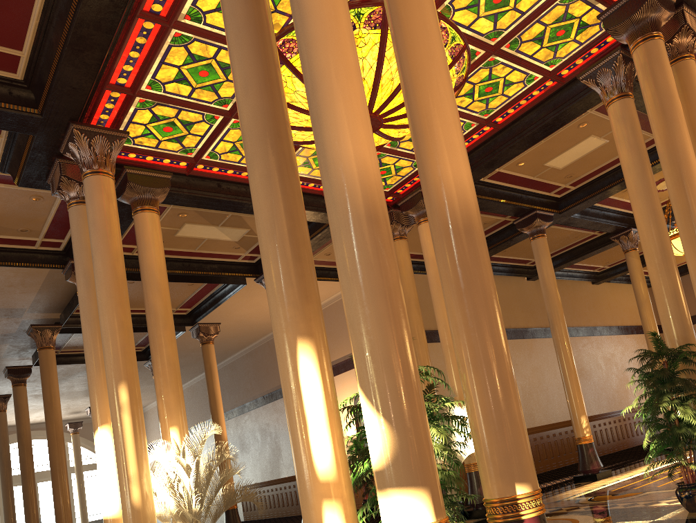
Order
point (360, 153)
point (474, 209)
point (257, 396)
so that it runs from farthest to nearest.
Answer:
1. point (257, 396)
2. point (474, 209)
3. point (360, 153)

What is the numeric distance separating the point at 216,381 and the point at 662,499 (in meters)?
12.1

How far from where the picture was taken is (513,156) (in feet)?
34.7

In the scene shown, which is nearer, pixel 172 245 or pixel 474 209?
pixel 474 209

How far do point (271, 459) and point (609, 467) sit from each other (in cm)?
1171

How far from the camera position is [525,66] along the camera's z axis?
8660mm

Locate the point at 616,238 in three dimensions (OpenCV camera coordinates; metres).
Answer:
(7.13, -0.64, 15.83)

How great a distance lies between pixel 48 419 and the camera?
1401 centimetres

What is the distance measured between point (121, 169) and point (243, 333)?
11.8 m

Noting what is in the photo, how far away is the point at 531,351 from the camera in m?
17.8

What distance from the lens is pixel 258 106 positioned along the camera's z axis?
4.44 metres

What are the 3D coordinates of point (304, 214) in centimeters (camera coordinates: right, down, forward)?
(-30, -31, 431)

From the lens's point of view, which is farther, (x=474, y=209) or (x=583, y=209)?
(x=583, y=209)

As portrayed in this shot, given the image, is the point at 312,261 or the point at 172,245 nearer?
the point at 312,261

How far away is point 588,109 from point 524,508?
770cm

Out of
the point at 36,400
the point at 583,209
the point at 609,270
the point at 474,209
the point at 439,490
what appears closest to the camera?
the point at 439,490

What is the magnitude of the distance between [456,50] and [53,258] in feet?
26.8

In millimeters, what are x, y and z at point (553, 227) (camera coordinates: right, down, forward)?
(5259, -867, 15434)

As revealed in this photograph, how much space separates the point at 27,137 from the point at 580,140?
867 centimetres

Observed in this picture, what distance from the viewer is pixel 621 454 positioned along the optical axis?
17.1 metres

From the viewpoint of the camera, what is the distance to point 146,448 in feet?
22.8

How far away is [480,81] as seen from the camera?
29.2 ft

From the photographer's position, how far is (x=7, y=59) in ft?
23.6
